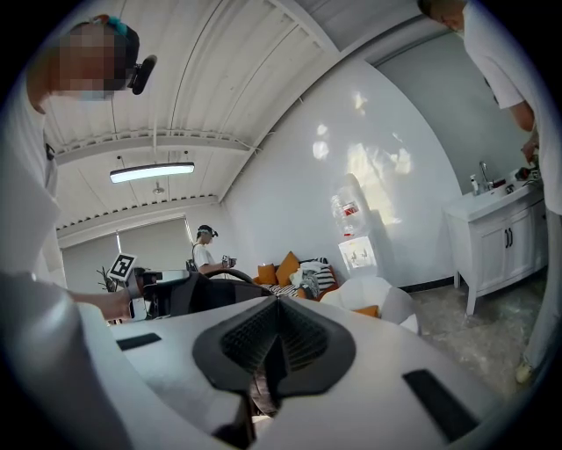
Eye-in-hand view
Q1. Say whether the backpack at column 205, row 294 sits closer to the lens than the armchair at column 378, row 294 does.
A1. yes

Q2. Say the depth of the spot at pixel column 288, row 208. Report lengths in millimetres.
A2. 1972 mm

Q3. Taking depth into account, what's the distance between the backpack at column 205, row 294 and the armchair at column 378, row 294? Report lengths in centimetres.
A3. 111.7 cm

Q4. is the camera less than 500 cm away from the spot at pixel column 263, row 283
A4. yes

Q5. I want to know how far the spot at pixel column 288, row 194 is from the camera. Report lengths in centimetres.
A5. 191.6 cm

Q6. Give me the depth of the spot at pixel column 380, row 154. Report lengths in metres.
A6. 1.012 m

